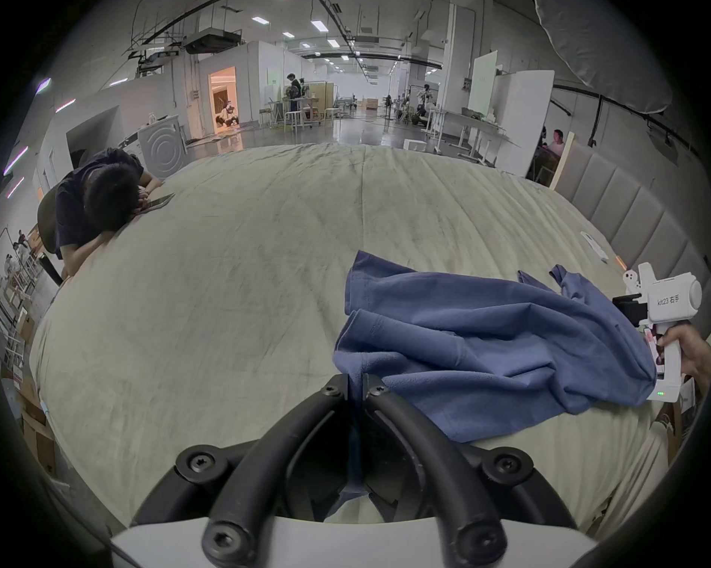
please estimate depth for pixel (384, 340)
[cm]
About 16.3 centimetres.
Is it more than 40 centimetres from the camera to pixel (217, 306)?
No.
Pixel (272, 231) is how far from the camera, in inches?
Approximately 12.2 inches.
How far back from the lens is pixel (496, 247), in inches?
Its depth is about 12.6 inches.
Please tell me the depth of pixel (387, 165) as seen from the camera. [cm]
The camera is 57.4 centimetres from pixel (387, 165).
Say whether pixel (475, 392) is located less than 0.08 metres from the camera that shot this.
No.
